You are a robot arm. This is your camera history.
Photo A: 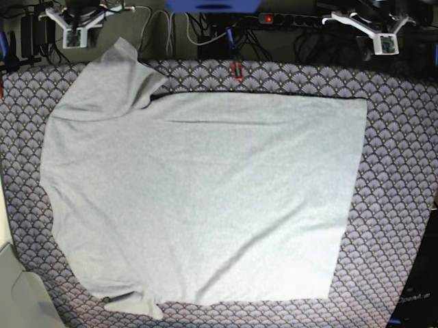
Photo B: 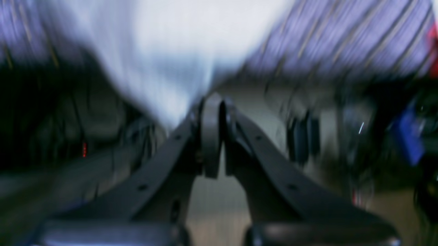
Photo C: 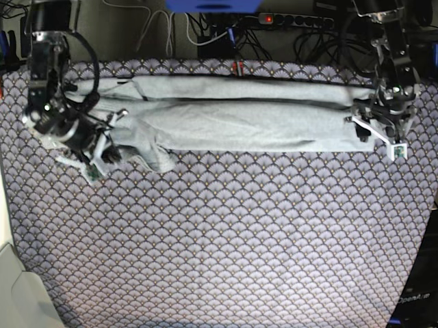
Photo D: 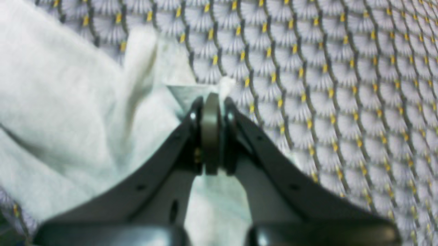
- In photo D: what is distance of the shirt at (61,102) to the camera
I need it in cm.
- about 15.8 cm
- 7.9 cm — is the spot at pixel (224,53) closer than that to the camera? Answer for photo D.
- no
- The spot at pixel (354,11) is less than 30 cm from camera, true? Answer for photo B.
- yes
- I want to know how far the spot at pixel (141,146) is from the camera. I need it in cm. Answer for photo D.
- about 16.4 cm
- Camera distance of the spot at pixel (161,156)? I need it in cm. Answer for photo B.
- about 7.2 cm
